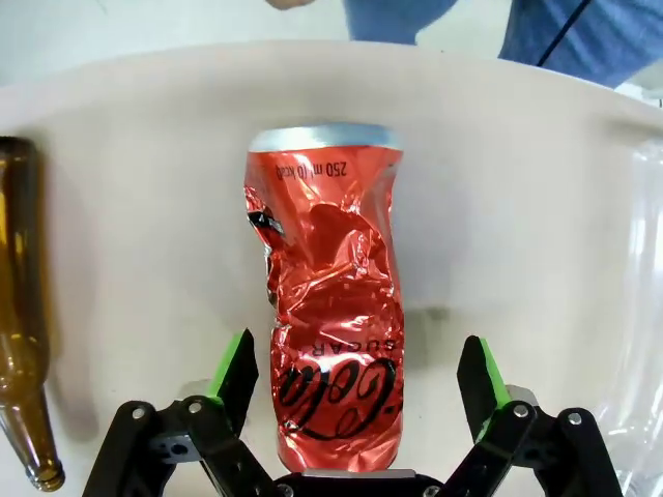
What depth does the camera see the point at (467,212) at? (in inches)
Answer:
Roughly 6.6 in
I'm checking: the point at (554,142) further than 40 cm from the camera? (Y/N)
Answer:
N
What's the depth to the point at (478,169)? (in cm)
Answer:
Roughly 16.3 cm
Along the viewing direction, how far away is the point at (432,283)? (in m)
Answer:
Roughly 0.172 m
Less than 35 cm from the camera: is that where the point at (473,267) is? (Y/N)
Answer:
Y
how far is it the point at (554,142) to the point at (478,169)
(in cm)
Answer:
Roughly 4.9 cm
